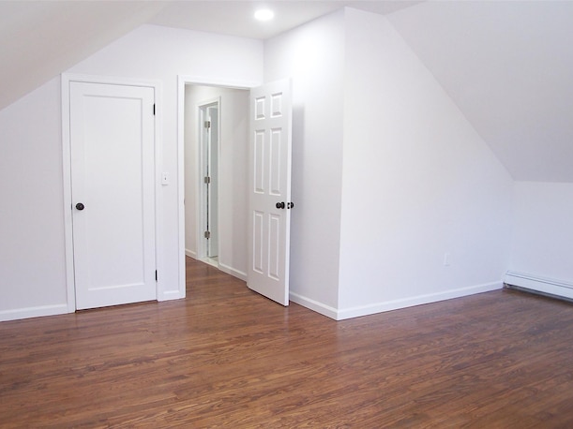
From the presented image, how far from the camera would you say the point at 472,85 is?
4.11 metres

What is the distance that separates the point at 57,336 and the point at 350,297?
2312 millimetres

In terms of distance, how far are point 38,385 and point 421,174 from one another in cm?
340

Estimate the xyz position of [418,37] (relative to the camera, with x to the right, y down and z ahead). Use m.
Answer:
(1.11, -1.49, 3.89)

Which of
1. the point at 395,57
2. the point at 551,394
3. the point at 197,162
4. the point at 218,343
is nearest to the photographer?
the point at 551,394

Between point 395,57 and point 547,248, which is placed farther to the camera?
point 547,248

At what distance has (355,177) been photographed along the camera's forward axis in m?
3.86

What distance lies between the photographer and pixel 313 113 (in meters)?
4.07

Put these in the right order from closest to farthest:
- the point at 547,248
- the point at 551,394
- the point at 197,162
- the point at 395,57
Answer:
the point at 551,394, the point at 395,57, the point at 547,248, the point at 197,162

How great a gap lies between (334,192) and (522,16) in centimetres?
185

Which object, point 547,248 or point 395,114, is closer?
point 395,114

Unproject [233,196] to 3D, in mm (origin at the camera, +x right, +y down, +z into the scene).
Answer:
(-632, -216, 5441)

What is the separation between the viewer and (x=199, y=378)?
278 cm

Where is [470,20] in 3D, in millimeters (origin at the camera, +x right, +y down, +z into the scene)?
(1387, -1469, 3488)

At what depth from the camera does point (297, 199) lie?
429 centimetres

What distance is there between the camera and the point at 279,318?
3.90m

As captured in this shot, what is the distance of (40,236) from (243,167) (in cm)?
220

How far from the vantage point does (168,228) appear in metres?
4.36

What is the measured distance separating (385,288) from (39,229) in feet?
9.85

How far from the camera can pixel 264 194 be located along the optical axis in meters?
4.46

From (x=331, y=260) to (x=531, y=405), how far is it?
180cm

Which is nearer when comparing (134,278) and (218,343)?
(218,343)

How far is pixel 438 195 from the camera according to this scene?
4393 millimetres
